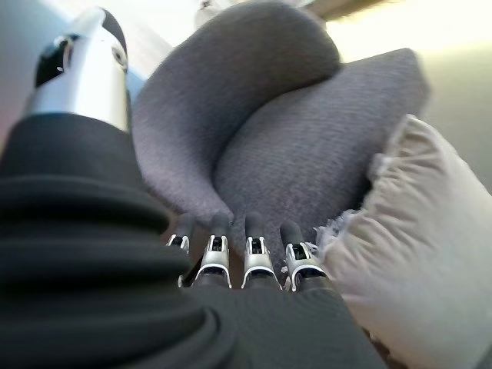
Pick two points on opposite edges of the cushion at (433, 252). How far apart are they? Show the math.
Actual span ≈ 31.8 cm
Edges: (377, 336), (480, 184)
Apparent span = √((480 − 377)² + (336 − 184)²) = 184 px
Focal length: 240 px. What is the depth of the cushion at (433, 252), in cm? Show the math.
Distance from the camera = focal length × actual span ÷ apparent span = 240 × 31.8 ÷ 184 = 41.5 cm
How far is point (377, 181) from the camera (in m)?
0.46
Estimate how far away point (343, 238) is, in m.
0.45
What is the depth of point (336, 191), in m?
0.51
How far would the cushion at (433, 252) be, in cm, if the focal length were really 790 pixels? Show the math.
Distance from the camera = focal length × actual span ÷ apparent span = 790 × 31.8 ÷ 184 = 136.5 cm
